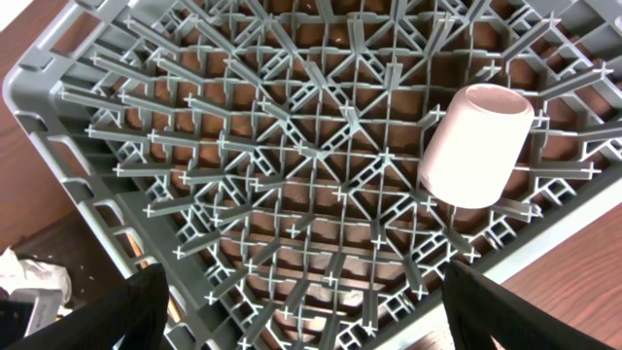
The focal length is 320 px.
Which side of the image, right or left, is nearer to the pale pink cup?
a. left
b. right
=> b. right
Would a small pan to the left move the pale pink cup closer to the edge of the picture?
a. yes
b. no
=> a. yes
